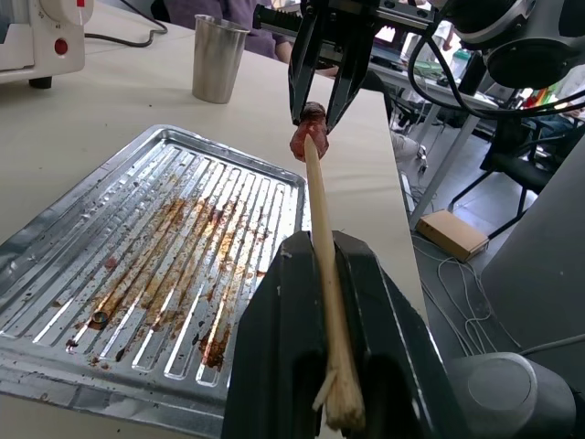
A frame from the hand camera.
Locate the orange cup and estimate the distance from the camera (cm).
not in this picture
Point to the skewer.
(x=320, y=229)
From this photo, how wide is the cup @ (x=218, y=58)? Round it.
5 cm
